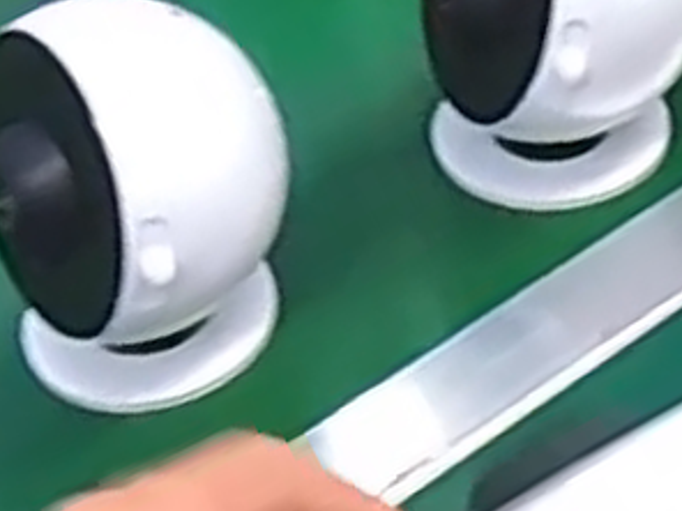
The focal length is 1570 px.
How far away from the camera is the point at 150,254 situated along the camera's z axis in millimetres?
454

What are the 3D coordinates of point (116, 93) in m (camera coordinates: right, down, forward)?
(-0.065, -0.047, 0.454)

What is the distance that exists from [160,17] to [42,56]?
0.124 ft

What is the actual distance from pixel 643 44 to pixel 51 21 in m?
0.191

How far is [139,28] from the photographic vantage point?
470 mm

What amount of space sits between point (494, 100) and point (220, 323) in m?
0.121

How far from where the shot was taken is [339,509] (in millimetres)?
264

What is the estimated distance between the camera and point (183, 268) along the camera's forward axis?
0.461m

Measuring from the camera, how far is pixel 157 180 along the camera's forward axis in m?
0.456

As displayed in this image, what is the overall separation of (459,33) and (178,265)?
15.4 centimetres

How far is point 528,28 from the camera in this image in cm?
51.2

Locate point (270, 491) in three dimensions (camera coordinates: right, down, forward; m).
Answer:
(-0.011, 0.038, 0.253)

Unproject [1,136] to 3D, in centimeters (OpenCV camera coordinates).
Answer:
(-10.5, -3.7, 48.6)

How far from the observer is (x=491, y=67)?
0.537 m

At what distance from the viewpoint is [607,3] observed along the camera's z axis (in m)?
0.502

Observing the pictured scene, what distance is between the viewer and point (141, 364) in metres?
0.525
